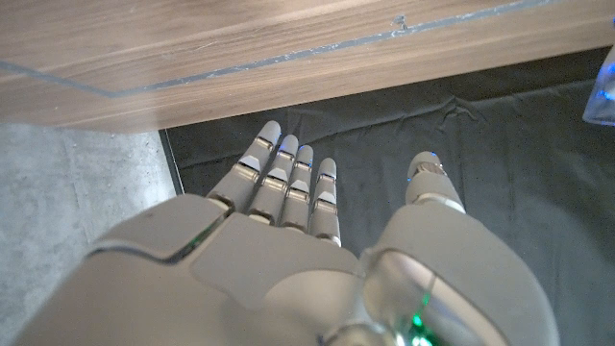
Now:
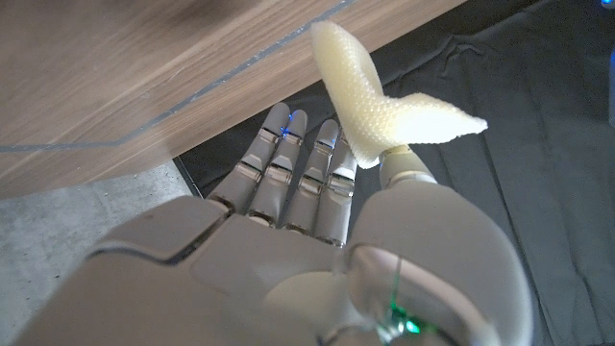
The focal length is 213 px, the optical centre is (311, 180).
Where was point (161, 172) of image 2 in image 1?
[142, 140]
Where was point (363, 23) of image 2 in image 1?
[387, 60]
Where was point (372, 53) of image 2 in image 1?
[383, 89]
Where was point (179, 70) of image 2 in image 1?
[211, 43]
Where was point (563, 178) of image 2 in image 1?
[521, 247]
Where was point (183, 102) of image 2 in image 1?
[199, 75]
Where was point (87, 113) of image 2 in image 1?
[98, 53]
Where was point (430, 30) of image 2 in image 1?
[437, 86]
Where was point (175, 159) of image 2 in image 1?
[161, 130]
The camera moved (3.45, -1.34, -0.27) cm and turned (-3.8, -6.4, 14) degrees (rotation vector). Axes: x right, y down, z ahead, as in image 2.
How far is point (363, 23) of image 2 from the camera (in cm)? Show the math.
Match in image 1: (387, 60)
Lens distortion: small, but non-square pixels can throw off triangulation
Depth: about 34.5 cm
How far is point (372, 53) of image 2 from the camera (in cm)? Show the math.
Match in image 1: (383, 89)
Lens distortion: small, but non-square pixels can throw off triangulation
Depth: about 50.0 cm
